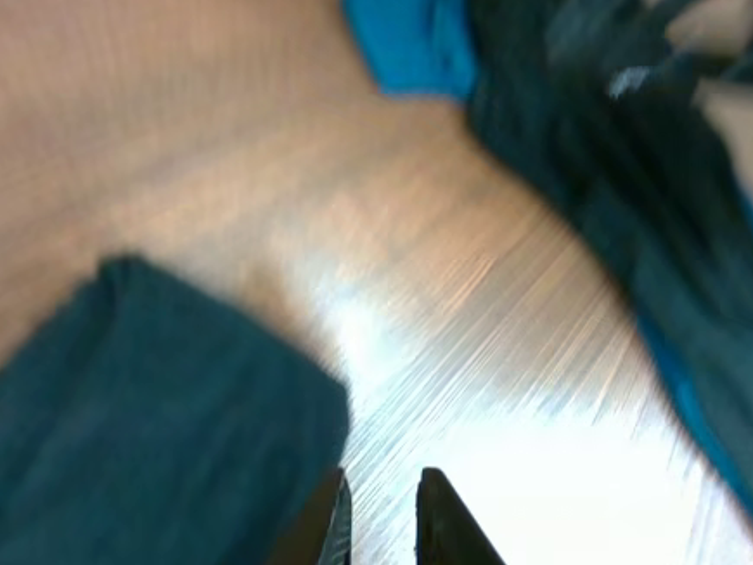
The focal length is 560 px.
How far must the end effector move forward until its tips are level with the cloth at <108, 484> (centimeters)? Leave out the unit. 8.5
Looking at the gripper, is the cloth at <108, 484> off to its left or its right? left
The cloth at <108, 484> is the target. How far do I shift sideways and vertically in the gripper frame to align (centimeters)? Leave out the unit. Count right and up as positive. -10.4, -8.2
